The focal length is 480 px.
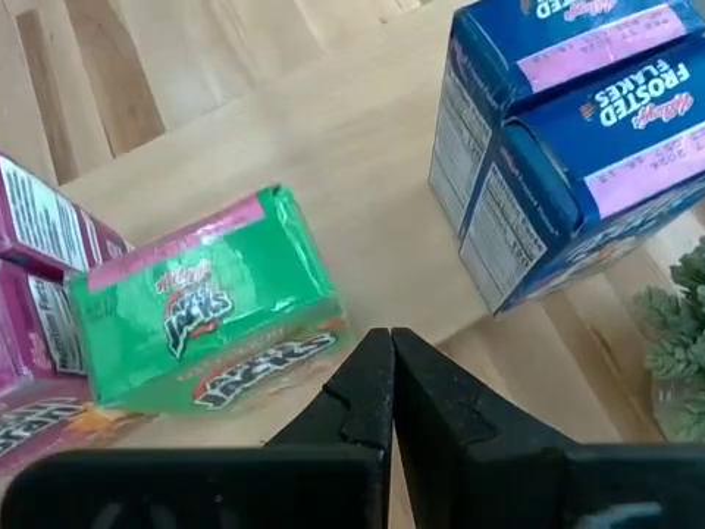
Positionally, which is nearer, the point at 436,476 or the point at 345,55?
the point at 436,476

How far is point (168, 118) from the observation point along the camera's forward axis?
36.4cm

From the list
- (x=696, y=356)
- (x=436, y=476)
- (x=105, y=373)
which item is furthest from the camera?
(x=696, y=356)

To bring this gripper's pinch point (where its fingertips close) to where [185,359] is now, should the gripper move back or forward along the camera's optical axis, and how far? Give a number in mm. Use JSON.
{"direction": "forward", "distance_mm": 21}

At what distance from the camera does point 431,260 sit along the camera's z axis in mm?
262

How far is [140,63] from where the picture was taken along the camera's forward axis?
0.384 m

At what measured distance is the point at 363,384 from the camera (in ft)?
0.247

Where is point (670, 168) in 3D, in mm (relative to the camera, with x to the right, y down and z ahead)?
(90, -27, 135)

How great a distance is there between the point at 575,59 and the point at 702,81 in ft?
0.119

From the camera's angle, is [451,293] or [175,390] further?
[451,293]

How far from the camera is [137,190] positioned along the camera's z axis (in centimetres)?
29.3

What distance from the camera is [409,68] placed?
1.001 ft

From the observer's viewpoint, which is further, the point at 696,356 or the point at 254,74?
the point at 254,74

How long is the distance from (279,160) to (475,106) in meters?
0.148

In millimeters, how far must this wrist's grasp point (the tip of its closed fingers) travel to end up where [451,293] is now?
152

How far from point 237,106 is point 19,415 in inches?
8.61

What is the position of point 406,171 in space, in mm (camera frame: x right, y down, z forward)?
(31, -55, 281)

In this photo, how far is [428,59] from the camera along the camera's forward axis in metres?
0.306

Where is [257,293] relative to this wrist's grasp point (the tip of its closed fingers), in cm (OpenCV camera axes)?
(-3.6, -1.1, 2.4)

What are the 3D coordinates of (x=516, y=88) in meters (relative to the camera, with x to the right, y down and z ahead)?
(0.051, -0.055, 0.149)

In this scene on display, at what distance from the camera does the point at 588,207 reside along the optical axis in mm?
133

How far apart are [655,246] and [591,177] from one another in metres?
0.206

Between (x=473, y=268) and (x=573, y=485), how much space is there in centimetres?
21.4

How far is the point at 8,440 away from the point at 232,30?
1.103ft

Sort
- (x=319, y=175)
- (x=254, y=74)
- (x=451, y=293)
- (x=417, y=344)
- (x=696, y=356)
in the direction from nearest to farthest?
(x=417, y=344)
(x=696, y=356)
(x=451, y=293)
(x=319, y=175)
(x=254, y=74)

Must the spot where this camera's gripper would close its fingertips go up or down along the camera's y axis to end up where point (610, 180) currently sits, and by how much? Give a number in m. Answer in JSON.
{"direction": "up", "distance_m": 0.042}

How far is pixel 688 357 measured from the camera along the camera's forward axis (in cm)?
19.8
